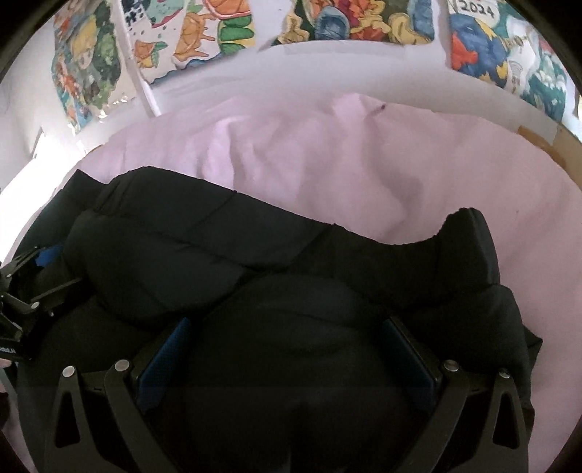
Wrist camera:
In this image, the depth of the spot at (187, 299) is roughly 0.107 metres.
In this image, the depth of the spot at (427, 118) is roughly 0.168 metres.
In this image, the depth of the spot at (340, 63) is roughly 0.222 metres.
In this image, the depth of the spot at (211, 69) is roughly 0.266 metres.
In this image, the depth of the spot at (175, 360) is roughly 0.084 metres.
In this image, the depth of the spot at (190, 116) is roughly 0.252 metres.
